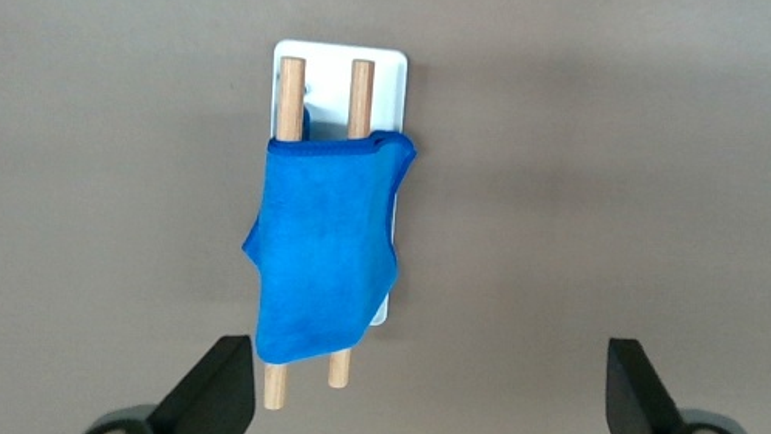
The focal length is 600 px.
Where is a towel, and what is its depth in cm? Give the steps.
Pixel: (327, 251)
Endpoints: (304, 357), (339, 141)
Apparent size = sqrt((339 - 304)**2 + (357 - 141)**2) = 219 px
Physical size ~ 15.2 cm
Depth = focal length * physical size / apparent size = 600 * 15.2 / 219 = 41.6 cm
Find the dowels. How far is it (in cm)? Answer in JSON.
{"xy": [363, 95], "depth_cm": 39.7}
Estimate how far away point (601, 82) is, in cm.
52.2
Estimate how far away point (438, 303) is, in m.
0.545
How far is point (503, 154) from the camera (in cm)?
52.5
